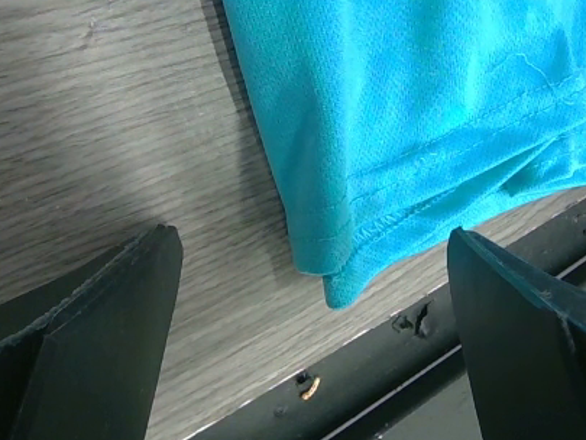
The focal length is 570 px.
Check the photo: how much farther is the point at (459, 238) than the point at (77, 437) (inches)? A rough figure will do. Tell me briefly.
The point at (459, 238) is farther by 2 inches.

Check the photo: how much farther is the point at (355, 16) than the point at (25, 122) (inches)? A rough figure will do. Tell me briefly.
The point at (355, 16) is farther by 1 inch.

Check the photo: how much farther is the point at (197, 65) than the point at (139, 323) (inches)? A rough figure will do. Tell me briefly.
The point at (197, 65) is farther by 1 inch.

